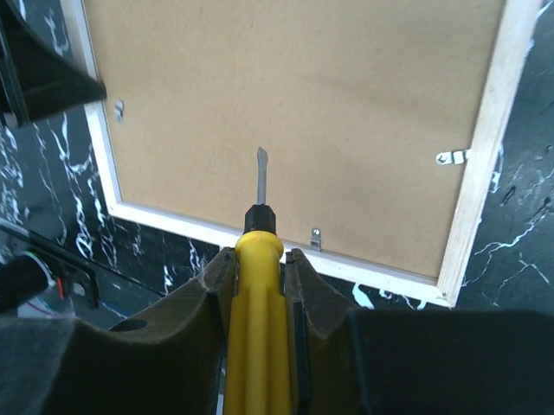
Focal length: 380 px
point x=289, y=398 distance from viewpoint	3.9in.
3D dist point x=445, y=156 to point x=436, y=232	2.1in.
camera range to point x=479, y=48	8.0in.
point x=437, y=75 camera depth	8.5in.
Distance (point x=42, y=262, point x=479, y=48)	22.2in.
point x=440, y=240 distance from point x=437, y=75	4.3in.
